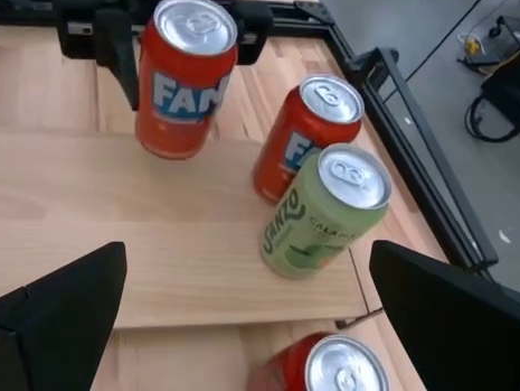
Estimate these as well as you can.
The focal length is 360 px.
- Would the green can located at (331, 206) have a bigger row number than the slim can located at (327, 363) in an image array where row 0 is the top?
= no
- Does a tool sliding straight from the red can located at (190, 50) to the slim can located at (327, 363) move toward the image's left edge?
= no
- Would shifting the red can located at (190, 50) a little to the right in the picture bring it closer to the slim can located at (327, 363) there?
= yes
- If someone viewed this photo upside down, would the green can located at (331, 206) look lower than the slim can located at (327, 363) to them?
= yes
